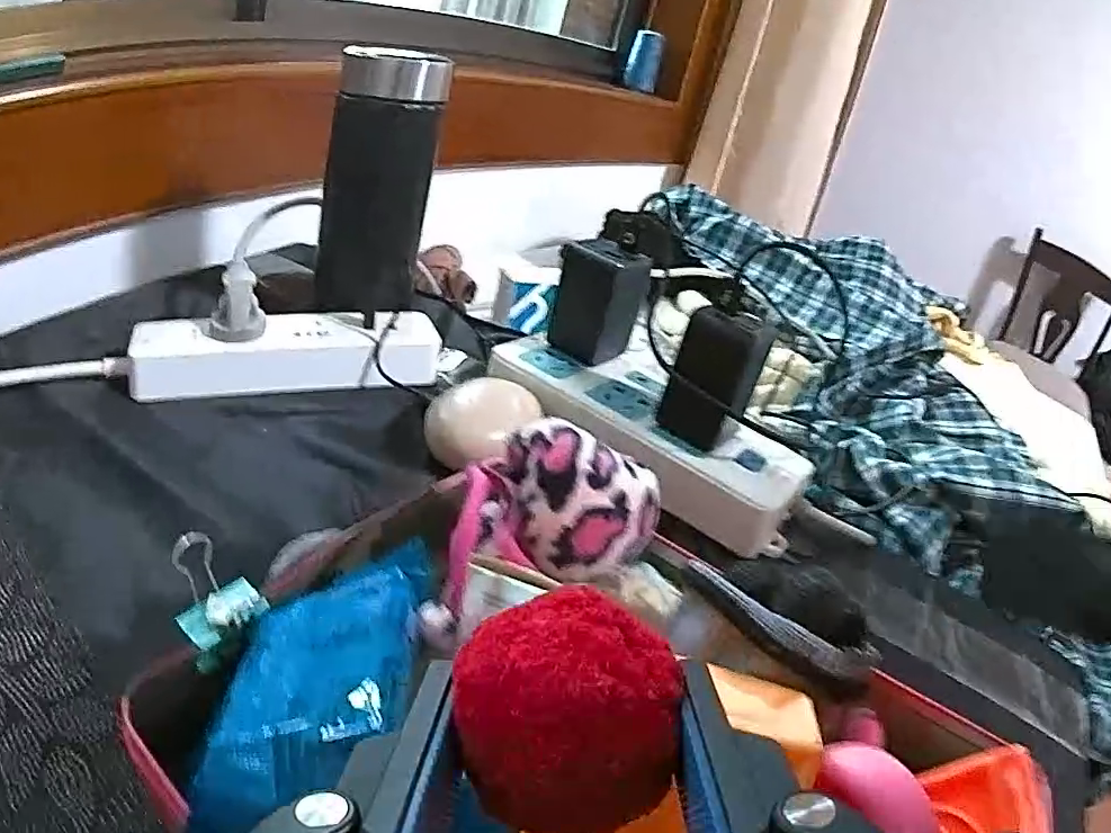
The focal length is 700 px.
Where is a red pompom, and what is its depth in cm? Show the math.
Pixel: (570, 690)
Endpoints: (463, 760), (680, 671)
Apparent size = √((680 - 463)² + (760 - 671)²) = 235 px
True size ≈ 3.6 cm
Depth = focal length · true size / apparent size = 700 · 3.6 / 235 = 10.7 cm
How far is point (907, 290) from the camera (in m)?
0.866
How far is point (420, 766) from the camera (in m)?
0.089
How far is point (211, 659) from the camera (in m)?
0.164
